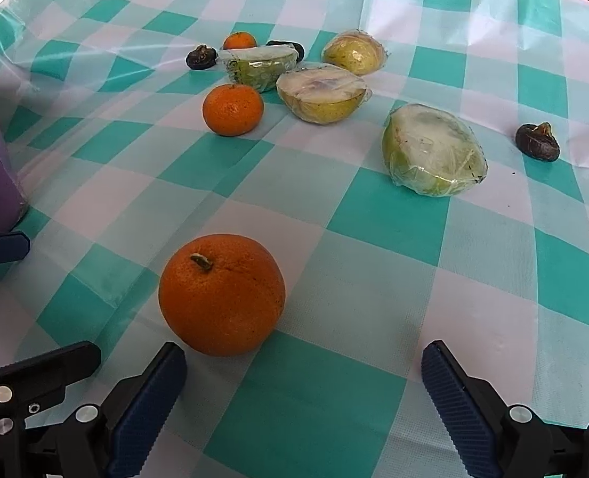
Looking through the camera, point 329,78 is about 22 cm away.
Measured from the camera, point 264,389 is 11 cm away.
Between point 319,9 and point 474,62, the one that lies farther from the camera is point 319,9.
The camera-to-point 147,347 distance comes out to 12 cm.
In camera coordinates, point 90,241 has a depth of 16 cm.
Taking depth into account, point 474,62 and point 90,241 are 38 cm apart.
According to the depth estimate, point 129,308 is 13 cm from the camera.
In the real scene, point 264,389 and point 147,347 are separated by 5 cm, point to point.
